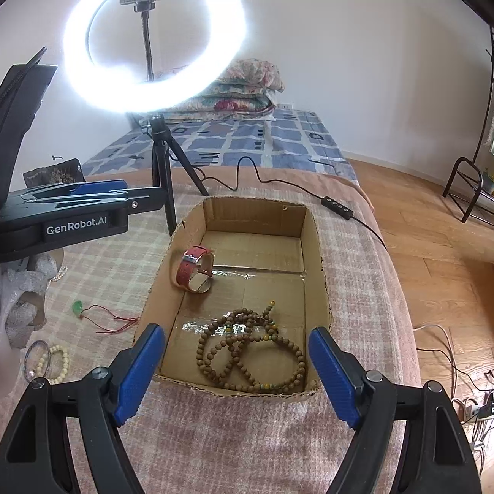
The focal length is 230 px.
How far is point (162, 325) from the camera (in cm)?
24.2
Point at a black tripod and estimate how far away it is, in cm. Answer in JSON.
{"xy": [163, 139], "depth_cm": 33.1}
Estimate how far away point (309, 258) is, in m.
0.30
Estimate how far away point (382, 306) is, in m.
0.27
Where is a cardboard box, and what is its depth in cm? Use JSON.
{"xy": [265, 244], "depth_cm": 35.2}
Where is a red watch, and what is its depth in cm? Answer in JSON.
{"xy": [195, 271], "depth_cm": 27.7}
